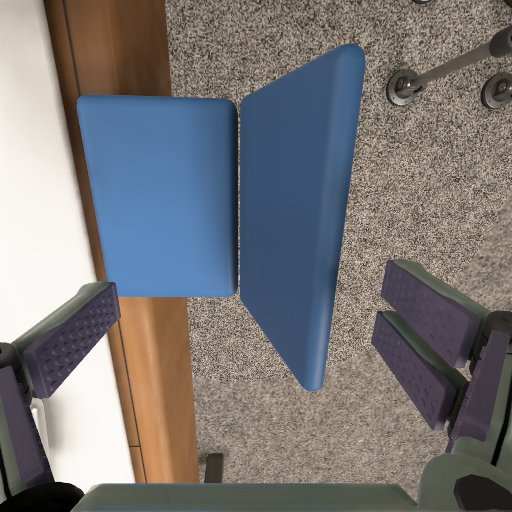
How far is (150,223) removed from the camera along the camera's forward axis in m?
0.19

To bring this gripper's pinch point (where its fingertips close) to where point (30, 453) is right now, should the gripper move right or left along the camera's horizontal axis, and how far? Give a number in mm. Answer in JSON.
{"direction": "left", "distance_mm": 40}

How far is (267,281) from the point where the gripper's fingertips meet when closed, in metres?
0.03

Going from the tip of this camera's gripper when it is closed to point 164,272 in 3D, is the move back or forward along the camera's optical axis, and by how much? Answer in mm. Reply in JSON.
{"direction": "forward", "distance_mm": 76}

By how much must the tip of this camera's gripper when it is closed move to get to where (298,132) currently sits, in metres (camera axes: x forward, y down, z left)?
(-0.020, -0.070, -0.020)

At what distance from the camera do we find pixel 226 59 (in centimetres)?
79.5

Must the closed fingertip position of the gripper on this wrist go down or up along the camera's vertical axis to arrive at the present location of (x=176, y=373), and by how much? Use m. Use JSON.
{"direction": "down", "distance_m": 0.127}

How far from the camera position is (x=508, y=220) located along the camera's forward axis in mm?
988

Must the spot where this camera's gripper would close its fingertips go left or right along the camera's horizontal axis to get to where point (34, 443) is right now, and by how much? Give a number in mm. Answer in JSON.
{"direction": "left", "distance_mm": 41}

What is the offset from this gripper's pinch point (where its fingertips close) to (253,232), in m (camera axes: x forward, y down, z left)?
(0.038, -0.035, -0.001)

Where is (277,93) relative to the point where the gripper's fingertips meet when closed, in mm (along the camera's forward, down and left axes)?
(-8, -92, -12)

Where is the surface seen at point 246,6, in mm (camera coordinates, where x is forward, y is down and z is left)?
(755, -683, 26)

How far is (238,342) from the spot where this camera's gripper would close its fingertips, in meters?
1.05

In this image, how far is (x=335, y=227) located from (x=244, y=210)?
0.283 feet

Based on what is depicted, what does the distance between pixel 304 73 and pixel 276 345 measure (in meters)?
0.13

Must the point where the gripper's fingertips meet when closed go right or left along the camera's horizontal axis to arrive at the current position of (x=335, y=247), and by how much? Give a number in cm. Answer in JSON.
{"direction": "right", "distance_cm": 3.3}

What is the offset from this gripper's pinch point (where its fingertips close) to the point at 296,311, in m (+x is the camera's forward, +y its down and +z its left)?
(-0.002, 0.004, -0.021)

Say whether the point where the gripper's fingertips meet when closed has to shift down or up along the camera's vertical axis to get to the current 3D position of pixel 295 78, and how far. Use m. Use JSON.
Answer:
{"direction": "up", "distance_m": 0.090}

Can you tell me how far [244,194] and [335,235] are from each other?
3.39 inches

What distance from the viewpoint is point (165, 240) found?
0.20m
